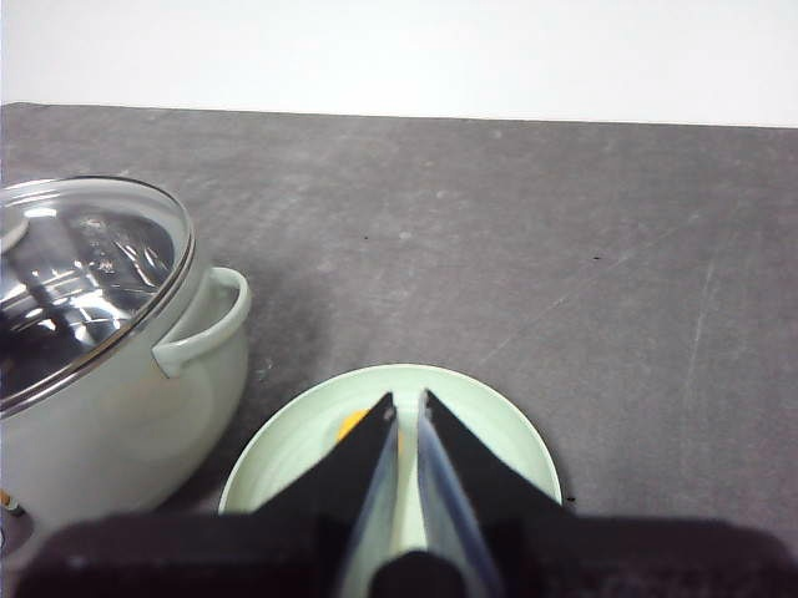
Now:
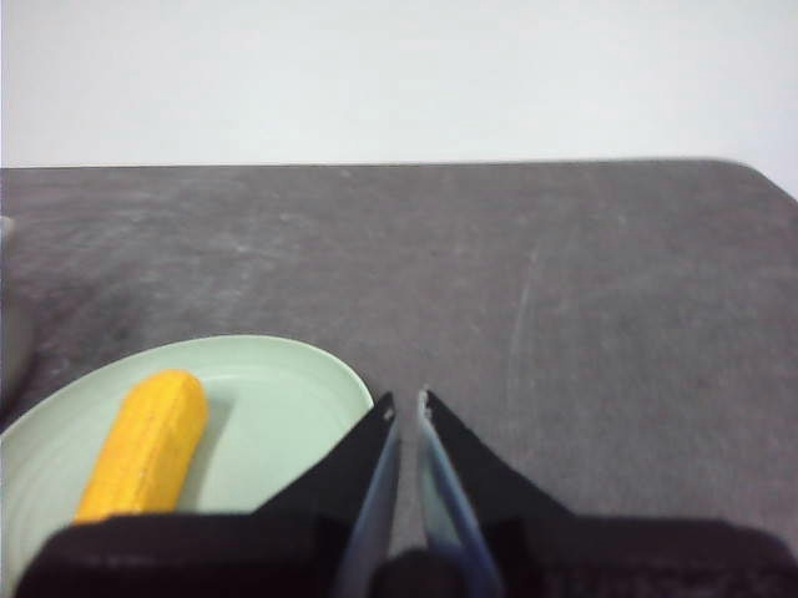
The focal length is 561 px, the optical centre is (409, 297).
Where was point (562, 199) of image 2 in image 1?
[743, 188]
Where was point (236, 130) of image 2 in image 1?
[387, 80]
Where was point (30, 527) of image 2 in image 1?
hidden
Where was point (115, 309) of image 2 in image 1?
[301, 303]
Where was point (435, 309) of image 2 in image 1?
[603, 336]
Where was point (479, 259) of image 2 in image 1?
[648, 272]
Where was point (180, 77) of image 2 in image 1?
[335, 26]
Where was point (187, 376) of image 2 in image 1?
hidden
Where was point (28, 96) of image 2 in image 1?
[190, 40]
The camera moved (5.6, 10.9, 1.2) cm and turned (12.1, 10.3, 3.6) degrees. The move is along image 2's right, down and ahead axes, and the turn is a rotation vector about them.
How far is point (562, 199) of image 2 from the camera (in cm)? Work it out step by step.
Same point in image 1: (743, 188)
Lens distortion: small
Without the rotation = (743, 188) rotated by (-12.1, -10.3, -3.6) degrees = (610, 296)
Shift in y = 296 - 199 = 97 px
Pixels from centre = 296 - 297 = -1 px
Depth = (focal length * move down - pixels from centre * move ahead) / shift = (561 * 10.9 - (-1) * 1.2) / 97 = (6114.9 - (-1.2)) / 97 = 6116.1 / 97 = 63.1 cm
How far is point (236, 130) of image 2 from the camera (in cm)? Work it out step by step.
Same point in image 1: (387, 80)
Lens distortion: small
Without the rotation = (387, 80) rotated by (-12.1, -10.3, -3.6) degrees = (278, 209)
Shift in y = 209 - 130 = 79 px
Pixels from centre = 209 - 297 = -88 px
Depth = (focal length * move down - pixels from centre * move ahead) / shift = (561 * 10.9 - (-88) * 1.2) / 79 = (6114.9 - (-105.6)) / 79 = 6220.5 / 79 = 78.7 cm
